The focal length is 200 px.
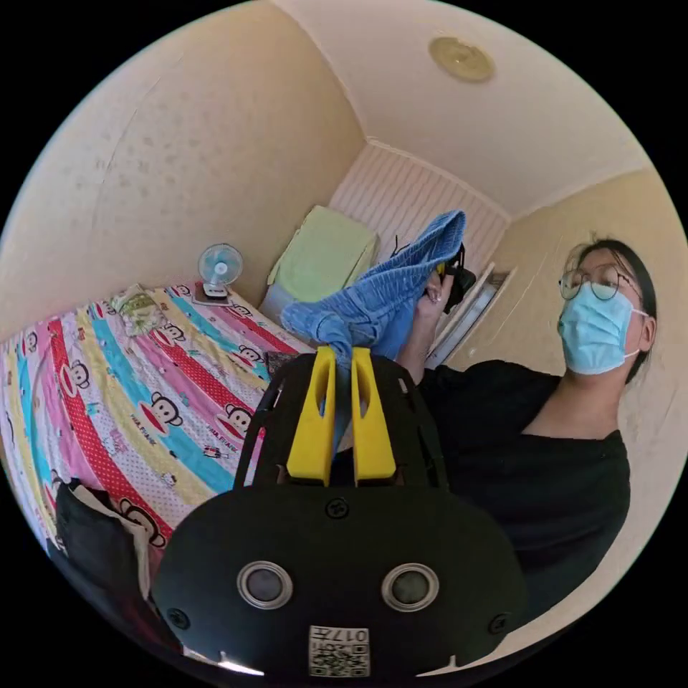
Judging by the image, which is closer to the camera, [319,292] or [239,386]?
[239,386]

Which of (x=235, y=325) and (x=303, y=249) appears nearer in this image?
(x=235, y=325)

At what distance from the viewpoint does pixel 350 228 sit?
225.4cm

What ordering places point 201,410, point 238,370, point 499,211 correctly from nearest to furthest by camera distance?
point 201,410, point 238,370, point 499,211

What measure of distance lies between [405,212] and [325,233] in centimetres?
111.3

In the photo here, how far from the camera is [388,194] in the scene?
2237mm

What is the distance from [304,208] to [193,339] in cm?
208.8

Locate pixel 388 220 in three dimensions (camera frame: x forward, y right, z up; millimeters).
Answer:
(2352, 549, 1765)

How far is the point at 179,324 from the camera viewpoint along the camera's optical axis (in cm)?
111.5

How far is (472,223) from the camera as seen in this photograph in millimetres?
2080

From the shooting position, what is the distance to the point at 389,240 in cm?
243.8

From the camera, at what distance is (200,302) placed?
139.0cm

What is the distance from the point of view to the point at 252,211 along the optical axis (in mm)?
1567

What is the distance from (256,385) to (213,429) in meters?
0.40

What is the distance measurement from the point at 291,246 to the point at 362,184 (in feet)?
4.49

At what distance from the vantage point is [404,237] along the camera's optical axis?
238.3 centimetres

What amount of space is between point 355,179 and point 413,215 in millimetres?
1003

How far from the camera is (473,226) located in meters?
2.09

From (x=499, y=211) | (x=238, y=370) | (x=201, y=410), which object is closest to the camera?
(x=201, y=410)

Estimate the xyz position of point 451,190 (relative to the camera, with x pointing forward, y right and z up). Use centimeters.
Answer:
(199.8, 139.9, 218.6)

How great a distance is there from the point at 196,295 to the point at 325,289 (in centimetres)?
149.3

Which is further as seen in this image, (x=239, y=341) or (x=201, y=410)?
(x=239, y=341)

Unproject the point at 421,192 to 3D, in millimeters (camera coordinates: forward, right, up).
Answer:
(2119, 998, 2151)
